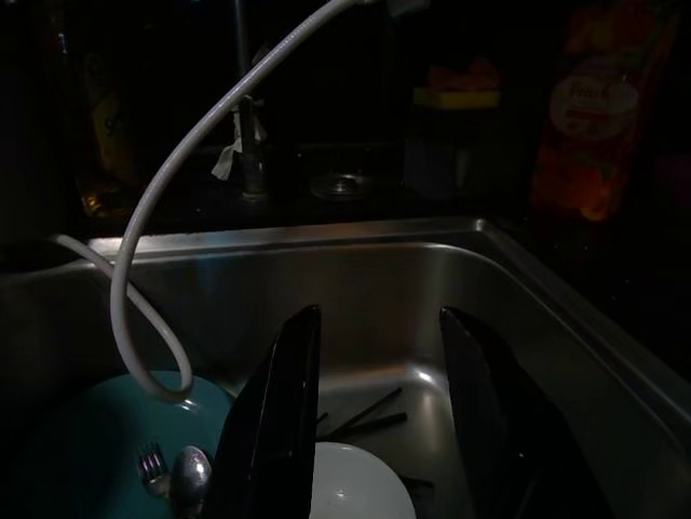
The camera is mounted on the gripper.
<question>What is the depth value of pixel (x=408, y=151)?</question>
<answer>Around 510 millimeters.</answer>
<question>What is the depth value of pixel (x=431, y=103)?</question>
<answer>Around 461 millimeters.</answer>
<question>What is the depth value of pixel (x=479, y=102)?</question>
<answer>Around 458 millimeters.</answer>
